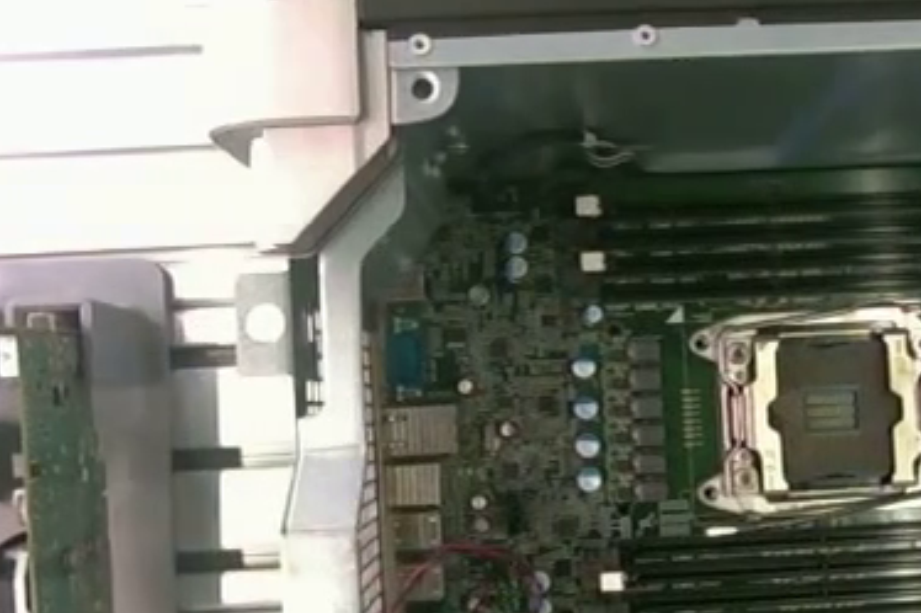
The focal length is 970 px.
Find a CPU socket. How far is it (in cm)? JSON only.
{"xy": [828, 392], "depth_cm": 36.3}
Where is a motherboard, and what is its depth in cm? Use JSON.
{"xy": [740, 441], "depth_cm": 35.9}
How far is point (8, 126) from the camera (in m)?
0.378
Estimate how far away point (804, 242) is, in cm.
36.4
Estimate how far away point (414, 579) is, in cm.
34.0
